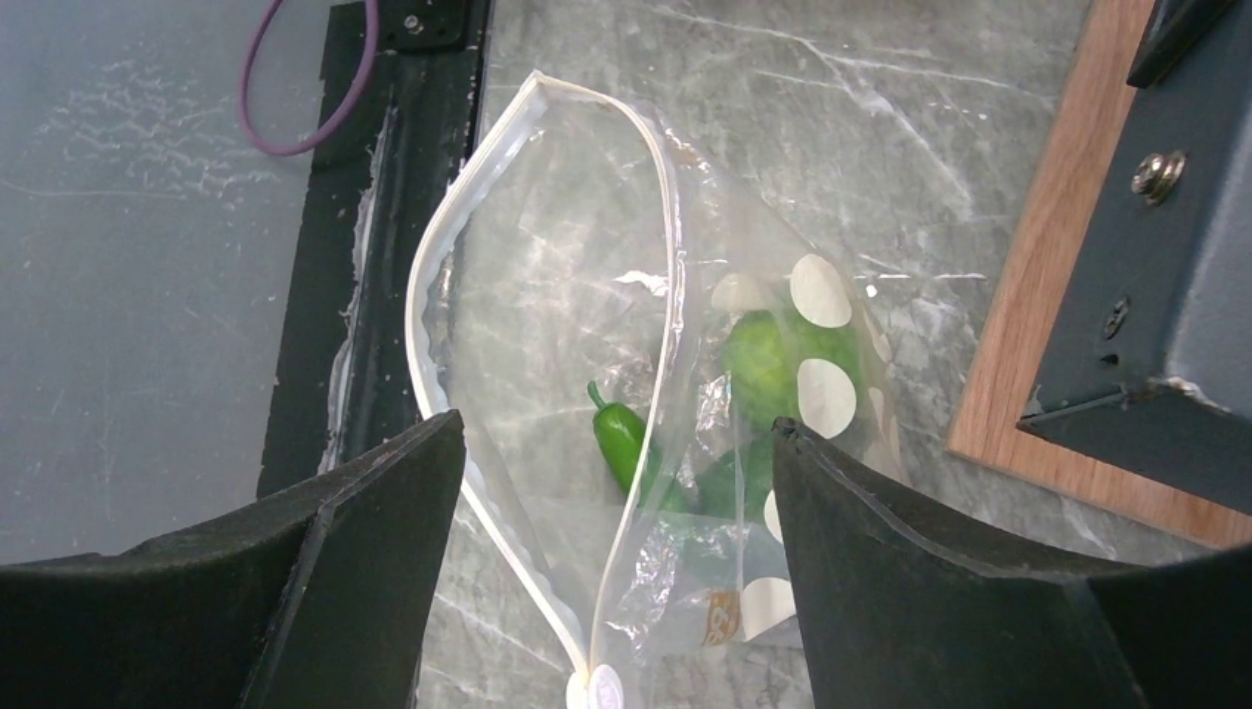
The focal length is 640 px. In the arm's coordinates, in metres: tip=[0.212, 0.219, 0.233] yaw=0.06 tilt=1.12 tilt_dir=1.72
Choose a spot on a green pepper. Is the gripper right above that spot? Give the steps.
Green pepper: at (619, 427)
Going straight down, the gripper lands at: (636, 444)
Gap right in the image ≈ -0.039 m
Gap up in the image ≈ 0.024 m
Image right, in the arm's axes = (cos(yaw), sin(yaw)) = (cos(0.06), sin(0.06)) = (0.998, 0.060)
Image up, in the arm's axes = (-sin(yaw), cos(yaw)) = (-0.060, 0.998)
Move = gap right × image right + gap up × image up = -0.039 × (0.998, 0.060) + 0.024 × (-0.060, 0.998) = (-0.040, 0.022) m
New position = tip + move = (0.212, 0.219) + (-0.040, 0.022) = (0.172, 0.241) m
Distance to move = √((-0.040)² + 0.022²) = 0.046 m
Lined up (within 0.02 m)? 0.046 ≥ 0.02, so no
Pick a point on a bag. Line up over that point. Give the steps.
Bag: at (614, 276)
Going straight down, the gripper lands at: (636, 444)
Gap right in the image ≈ -0.051 m
Gap up in the image ≈ 0.123 m
Image right, in the arm's axes = (cos(yaw), sin(yaw)) = (cos(0.06), sin(0.06)) = (0.998, 0.060)
Image up, in the arm's axes = (-sin(yaw), cos(yaw)) = (-0.060, 0.998)
Move = gap right × image right + gap up × image up = -0.051 × (0.998, 0.060) + 0.123 × (-0.060, 0.998) = (-0.058, 0.120) m
New position = tip + move = (0.212, 0.219) + (-0.058, 0.120) = (0.154, 0.339) m
Distance to move = √((-0.058)² + 0.120²) = 0.133 m
Already lined up (within 0.02 m)? 0.133 ≥ 0.02, so no
